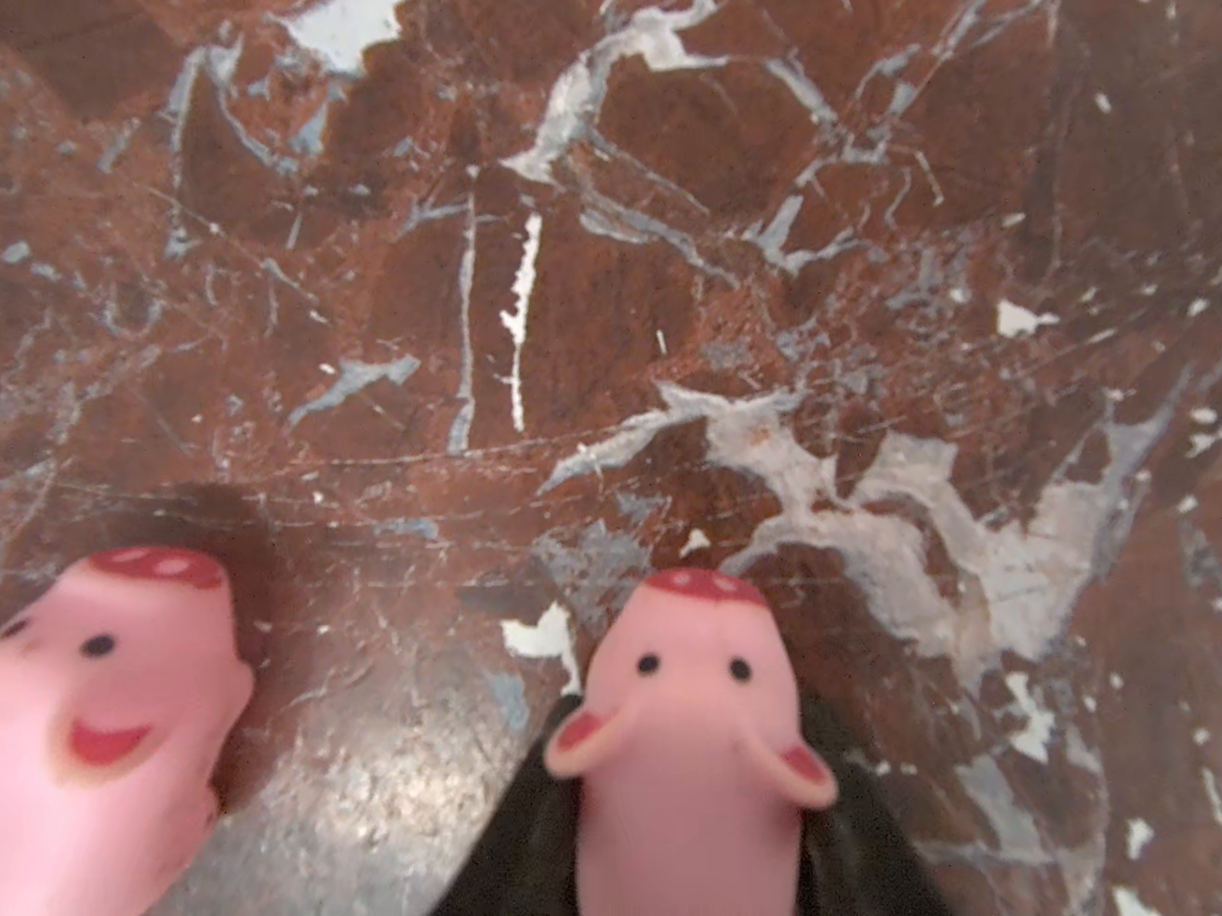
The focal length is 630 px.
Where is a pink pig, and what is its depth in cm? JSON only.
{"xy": [690, 758], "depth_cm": 7.3}
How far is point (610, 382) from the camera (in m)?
0.10
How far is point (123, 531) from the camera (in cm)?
10.2
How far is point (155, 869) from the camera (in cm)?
8.4
